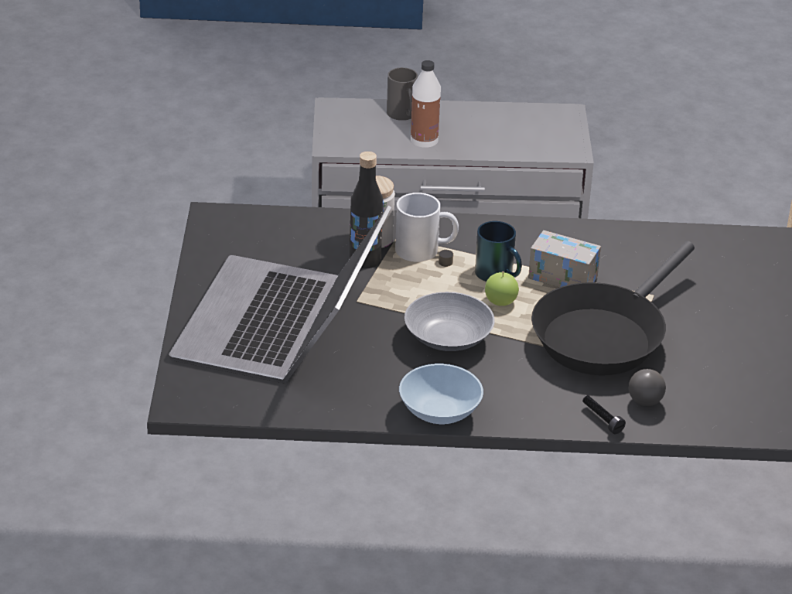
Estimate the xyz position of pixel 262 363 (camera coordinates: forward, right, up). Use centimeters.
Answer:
(357.5, -23.3, -11.6)

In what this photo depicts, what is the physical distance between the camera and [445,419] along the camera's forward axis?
11.250 ft

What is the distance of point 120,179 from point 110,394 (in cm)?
92.6

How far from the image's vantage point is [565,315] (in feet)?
12.221

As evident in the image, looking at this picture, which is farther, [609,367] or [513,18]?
[513,18]

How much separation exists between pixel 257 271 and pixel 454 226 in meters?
0.378

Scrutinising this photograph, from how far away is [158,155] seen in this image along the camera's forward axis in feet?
18.619

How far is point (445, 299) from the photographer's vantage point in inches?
145.97

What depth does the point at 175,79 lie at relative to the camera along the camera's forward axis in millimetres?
6011

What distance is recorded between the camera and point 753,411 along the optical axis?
352.9 centimetres

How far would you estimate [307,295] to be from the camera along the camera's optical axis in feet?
12.259

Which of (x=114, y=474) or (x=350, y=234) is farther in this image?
(x=114, y=474)

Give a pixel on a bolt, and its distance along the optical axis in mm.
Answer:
(606,416), 3474 mm

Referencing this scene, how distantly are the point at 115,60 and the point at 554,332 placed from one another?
276.3 cm

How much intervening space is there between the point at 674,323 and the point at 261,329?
753 millimetres

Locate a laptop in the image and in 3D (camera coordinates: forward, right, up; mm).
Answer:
(266, 315), at (3686, -234, -33)

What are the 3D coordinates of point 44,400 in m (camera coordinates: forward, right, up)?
(4.809, -0.827, -0.243)

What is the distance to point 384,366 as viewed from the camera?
3599mm
